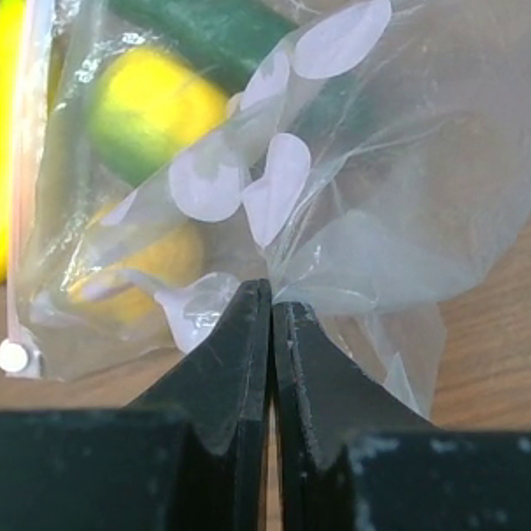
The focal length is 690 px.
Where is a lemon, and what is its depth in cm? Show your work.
Position in the image: (153, 107)
Edge pixels: (95, 145), (193, 72)
Size in the image = sqrt((193 - 95)**2 + (145 - 72)**2) = 122 px
Real size ~ 5.5 cm
Depth = focal length * real size / size in the image = 690 * 5.5 / 122 = 31.1 cm
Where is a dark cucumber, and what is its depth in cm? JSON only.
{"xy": [219, 27], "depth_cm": 30.6}
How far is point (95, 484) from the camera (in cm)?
3.2
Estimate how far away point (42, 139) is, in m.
0.312
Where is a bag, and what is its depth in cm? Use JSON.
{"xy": [347, 137], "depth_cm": 19.4}
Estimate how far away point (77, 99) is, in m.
0.310
